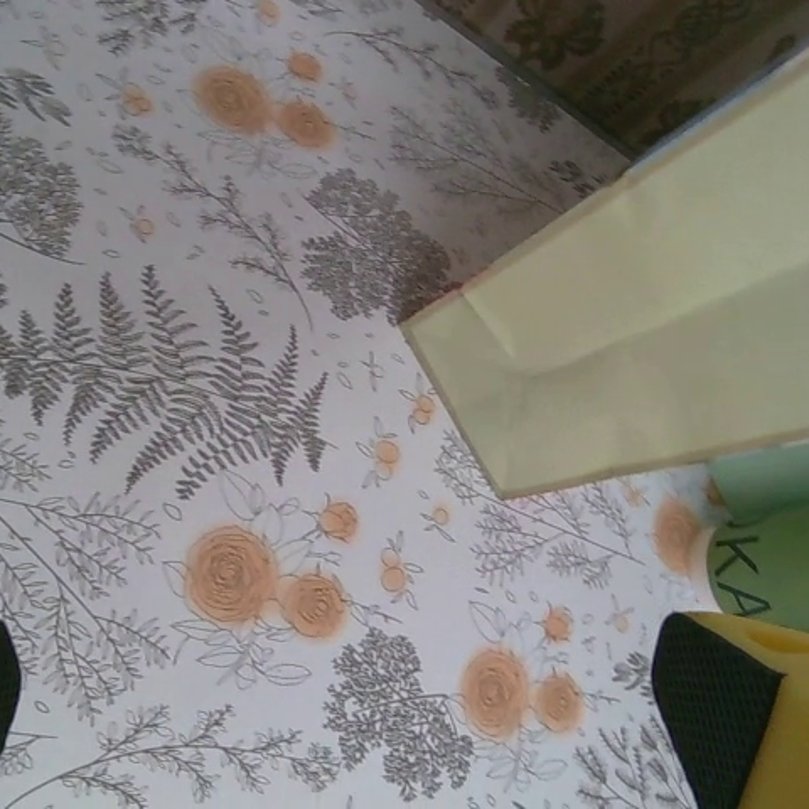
sideways offset of the paper bag at (673, 327) from fingertips ... right 125 millimetres
gripper advance to level with the paper bag at (673, 327) ... 155 millimetres
